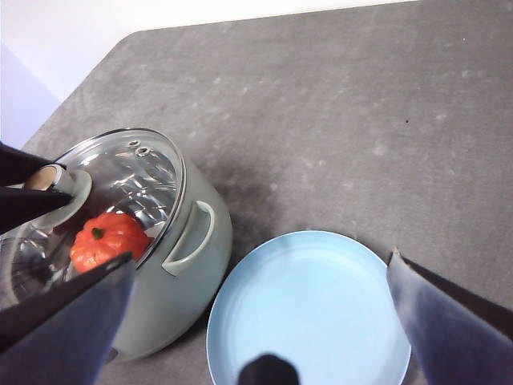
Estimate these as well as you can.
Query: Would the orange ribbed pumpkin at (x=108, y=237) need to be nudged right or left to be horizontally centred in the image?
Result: Right
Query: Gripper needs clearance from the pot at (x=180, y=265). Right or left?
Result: Right
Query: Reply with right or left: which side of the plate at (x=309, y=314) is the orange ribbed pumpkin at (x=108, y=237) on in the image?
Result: Left
